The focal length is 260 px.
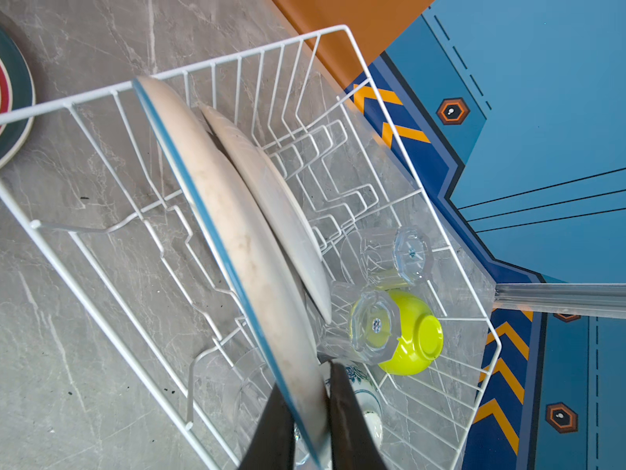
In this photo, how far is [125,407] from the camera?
24.6 centimetres

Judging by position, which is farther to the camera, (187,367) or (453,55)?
(453,55)

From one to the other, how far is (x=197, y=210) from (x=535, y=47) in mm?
432

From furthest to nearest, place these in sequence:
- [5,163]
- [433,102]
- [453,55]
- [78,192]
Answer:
[433,102]
[453,55]
[78,192]
[5,163]

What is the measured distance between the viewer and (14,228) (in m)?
0.220

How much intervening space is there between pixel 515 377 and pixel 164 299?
67.6cm

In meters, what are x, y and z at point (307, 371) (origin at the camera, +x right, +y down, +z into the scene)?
(-0.002, 0.037, 0.077)

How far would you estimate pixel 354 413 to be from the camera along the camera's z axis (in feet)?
0.233

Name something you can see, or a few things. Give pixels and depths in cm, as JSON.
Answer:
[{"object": "blue-patterned bowl", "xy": [364, 391], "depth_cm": 29.9}]

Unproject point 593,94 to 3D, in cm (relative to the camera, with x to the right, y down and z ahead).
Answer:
(34.1, -15.9, 31.8)

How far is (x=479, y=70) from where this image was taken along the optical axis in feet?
1.161

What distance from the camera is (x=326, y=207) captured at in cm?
39.3

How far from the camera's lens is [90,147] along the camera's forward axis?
9.95 inches

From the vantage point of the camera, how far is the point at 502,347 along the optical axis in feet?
1.991

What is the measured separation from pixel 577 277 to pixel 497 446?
0.347 meters

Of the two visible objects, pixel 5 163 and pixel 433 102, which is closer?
pixel 5 163

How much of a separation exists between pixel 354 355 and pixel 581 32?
406 mm

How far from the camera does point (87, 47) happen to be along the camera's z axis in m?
0.261
